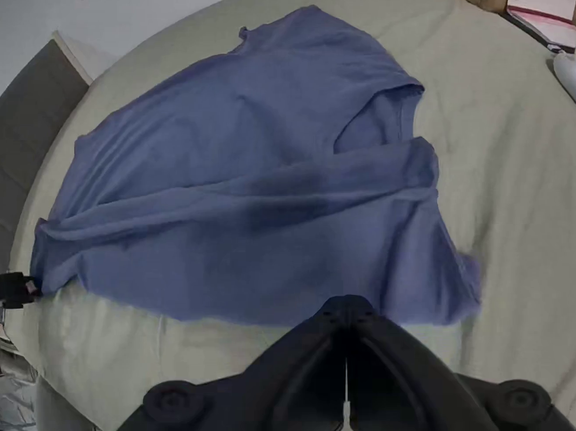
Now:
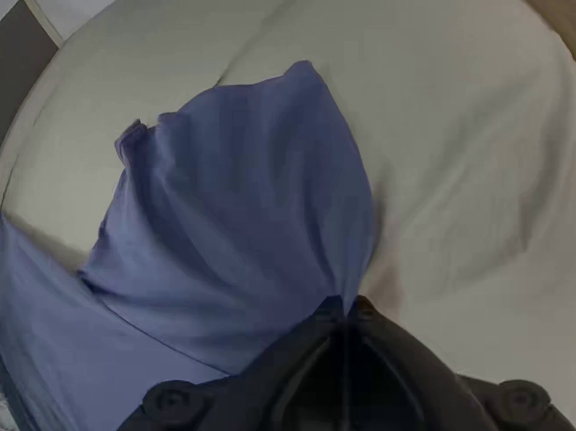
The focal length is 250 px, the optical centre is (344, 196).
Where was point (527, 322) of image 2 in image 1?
[436, 63]
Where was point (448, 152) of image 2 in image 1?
[383, 32]
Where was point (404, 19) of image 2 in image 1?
[360, 5]
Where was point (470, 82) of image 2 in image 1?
[392, 16]
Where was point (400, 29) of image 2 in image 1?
[358, 8]
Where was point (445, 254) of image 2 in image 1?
[388, 50]
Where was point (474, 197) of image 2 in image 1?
[396, 39]
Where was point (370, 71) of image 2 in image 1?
[348, 21]
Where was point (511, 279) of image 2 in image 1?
[420, 53]
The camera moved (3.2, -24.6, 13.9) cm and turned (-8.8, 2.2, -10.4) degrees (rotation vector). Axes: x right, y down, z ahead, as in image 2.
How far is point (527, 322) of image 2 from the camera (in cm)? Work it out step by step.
Match in image 1: (436, 63)
Lens distortion: too large to triangulate
Depth by eye ≈ 10.0 cm
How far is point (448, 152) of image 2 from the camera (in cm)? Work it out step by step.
Match in image 1: (383, 32)
Lens distortion: too large to triangulate
Depth by eye ≈ 13.6 cm
